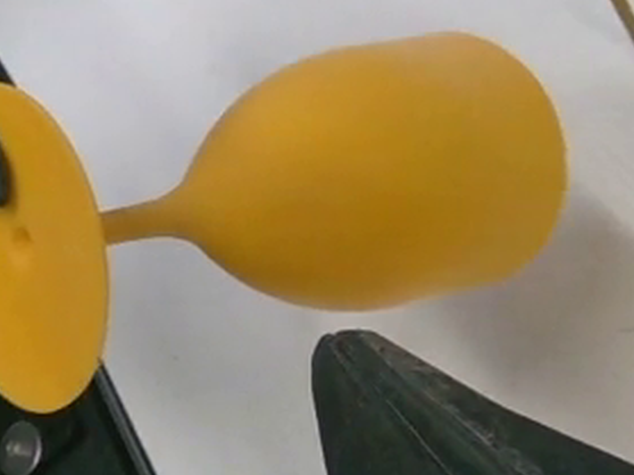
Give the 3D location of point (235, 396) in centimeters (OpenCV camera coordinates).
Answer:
(-3.8, 7.1, 44.1)

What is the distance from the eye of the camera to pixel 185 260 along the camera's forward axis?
481 millimetres

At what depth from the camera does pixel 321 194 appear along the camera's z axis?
0.254 m

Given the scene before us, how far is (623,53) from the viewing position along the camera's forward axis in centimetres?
39.8

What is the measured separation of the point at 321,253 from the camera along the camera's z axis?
26.0 centimetres

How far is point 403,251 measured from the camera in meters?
0.271

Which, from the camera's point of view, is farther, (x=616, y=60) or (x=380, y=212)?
(x=616, y=60)

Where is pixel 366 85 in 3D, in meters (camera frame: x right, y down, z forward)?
(0.012, -0.040, 0.266)

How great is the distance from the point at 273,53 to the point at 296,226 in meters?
0.253

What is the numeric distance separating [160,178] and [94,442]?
13.9cm

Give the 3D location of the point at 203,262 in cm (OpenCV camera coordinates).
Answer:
(-5.6, 1.2, 47.4)

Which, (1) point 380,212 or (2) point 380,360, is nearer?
(2) point 380,360

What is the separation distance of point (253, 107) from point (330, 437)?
13.3 cm

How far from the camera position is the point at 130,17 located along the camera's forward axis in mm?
560

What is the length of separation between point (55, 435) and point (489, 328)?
0.222 m

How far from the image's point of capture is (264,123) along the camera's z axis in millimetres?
257

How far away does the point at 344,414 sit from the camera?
0.457 ft

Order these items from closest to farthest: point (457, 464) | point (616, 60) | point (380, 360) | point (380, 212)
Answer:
point (457, 464) → point (380, 360) → point (380, 212) → point (616, 60)

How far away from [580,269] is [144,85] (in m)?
0.260

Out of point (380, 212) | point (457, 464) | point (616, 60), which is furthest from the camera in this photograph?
point (616, 60)

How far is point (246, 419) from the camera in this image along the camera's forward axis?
43.4 centimetres

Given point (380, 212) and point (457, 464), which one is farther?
point (380, 212)

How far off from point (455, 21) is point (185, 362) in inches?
7.62
